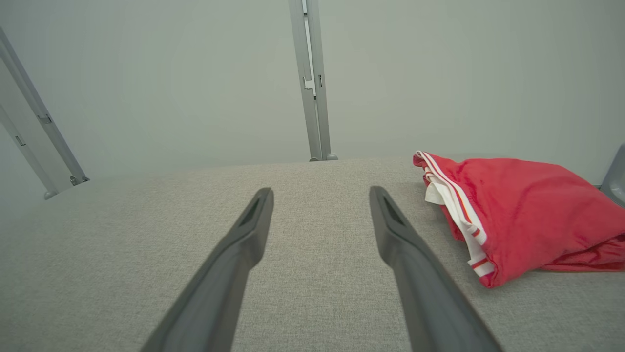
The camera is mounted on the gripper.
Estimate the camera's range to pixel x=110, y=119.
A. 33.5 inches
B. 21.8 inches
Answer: A. 33.5 inches
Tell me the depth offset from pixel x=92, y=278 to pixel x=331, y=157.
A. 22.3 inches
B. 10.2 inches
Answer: A. 22.3 inches
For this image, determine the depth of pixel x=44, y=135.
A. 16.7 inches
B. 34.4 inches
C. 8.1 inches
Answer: B. 34.4 inches
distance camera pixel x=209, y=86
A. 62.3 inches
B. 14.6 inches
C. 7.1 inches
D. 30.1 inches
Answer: D. 30.1 inches
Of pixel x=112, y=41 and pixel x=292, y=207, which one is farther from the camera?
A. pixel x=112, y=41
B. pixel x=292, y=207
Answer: A. pixel x=112, y=41
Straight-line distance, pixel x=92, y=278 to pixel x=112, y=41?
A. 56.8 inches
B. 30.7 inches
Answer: B. 30.7 inches
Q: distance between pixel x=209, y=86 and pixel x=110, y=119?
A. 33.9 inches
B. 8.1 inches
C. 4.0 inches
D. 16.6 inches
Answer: D. 16.6 inches
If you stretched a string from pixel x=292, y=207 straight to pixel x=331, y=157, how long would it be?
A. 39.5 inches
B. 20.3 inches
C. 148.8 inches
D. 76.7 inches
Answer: B. 20.3 inches
